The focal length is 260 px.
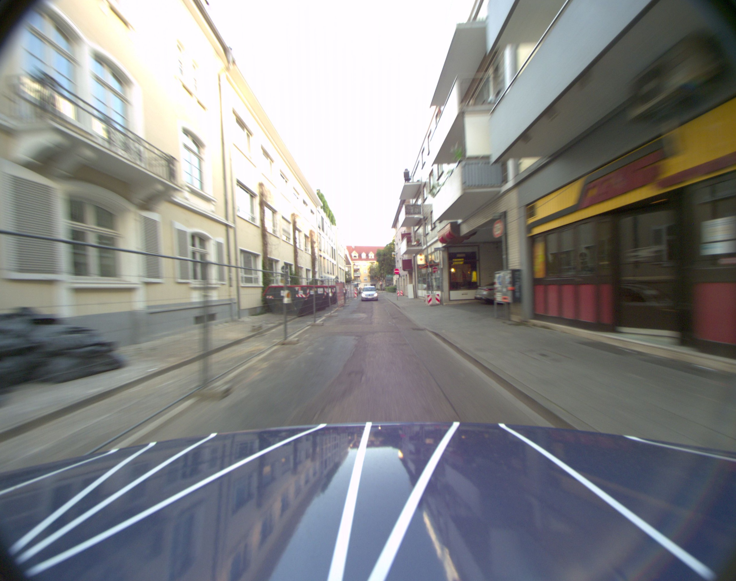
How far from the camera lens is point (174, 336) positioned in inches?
357

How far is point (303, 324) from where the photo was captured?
12.3 meters

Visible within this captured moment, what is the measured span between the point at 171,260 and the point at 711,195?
1296 centimetres

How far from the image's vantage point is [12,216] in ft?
16.5

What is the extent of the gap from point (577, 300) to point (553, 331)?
40.4 inches

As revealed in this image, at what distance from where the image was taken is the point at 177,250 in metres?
9.33

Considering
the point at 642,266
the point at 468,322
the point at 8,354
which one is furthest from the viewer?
the point at 468,322

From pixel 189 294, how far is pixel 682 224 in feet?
44.6

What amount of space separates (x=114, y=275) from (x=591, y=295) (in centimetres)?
1224

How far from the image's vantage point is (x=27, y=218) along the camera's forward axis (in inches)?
205

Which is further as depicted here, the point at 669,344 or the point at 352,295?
the point at 352,295

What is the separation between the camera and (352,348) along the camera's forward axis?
6.97 meters

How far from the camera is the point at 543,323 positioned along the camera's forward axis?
284 inches

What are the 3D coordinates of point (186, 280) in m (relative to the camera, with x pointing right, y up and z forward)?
(-6.91, 0.47, 9.77)

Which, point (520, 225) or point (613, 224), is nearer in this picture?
point (613, 224)

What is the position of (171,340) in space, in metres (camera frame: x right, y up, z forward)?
(-6.66, -1.59, 8.67)

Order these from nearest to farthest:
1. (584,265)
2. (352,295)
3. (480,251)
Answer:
1. (584,265)
2. (480,251)
3. (352,295)

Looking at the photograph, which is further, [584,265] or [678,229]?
[584,265]

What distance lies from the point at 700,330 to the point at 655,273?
88.8 inches

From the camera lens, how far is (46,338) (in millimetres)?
4921

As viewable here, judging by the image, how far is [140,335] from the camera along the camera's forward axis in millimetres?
7662

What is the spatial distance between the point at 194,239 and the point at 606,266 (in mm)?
13385

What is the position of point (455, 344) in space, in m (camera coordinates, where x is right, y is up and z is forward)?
(2.27, -1.37, 6.87)
